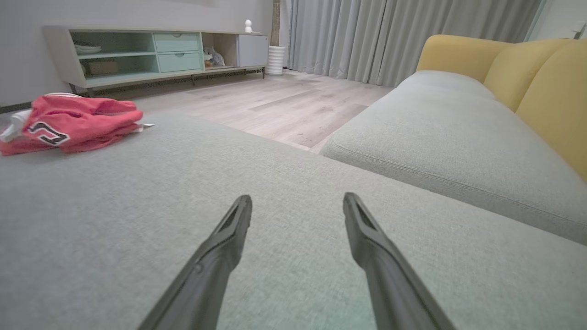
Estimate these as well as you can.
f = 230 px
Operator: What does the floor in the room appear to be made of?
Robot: Wood or wood-look planks
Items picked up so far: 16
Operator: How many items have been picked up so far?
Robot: 16 items
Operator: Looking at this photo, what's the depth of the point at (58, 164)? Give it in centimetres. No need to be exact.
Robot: about 27 centimeters
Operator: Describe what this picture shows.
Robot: A gripper's two dark fingers reach over a grey-green upholstered surface with a crumpled red garment on it, in a living room with a yellow-backed sofa, a low cabinet and grey curtains.
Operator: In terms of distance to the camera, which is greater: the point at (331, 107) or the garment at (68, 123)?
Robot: the point at (331, 107)
